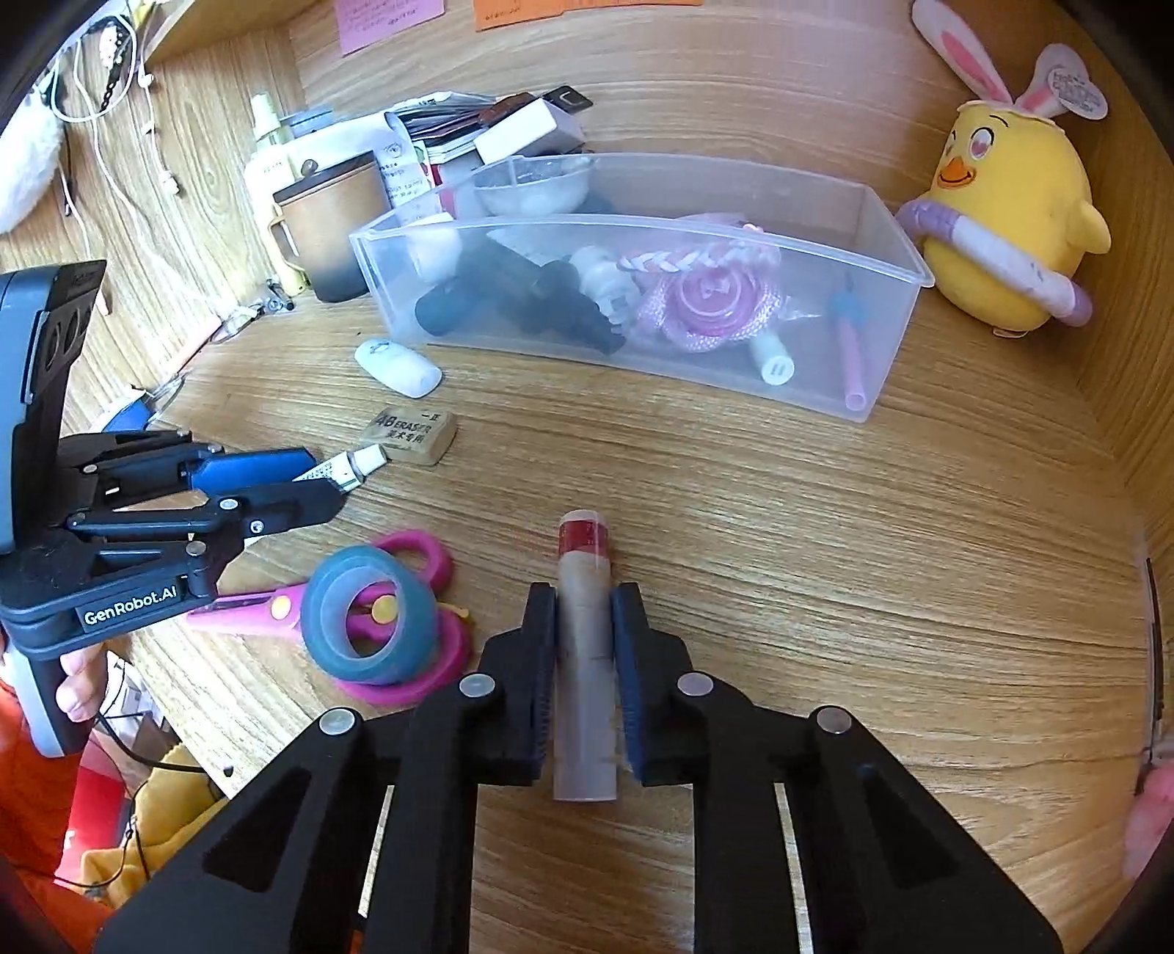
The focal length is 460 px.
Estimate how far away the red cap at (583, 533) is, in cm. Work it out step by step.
Physical size ≈ 1.5 cm
Endpoints: (559, 533), (609, 535)
Size in pixels = √((609 − 559)² + (535 − 533)²) = 50 px
Distance from the camera = focal length × physical size ÷ size in pixels = 460 × 1.5 ÷ 50 = 13.8 cm
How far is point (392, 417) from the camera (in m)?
0.187
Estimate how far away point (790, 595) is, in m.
0.125
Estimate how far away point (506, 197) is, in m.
0.288
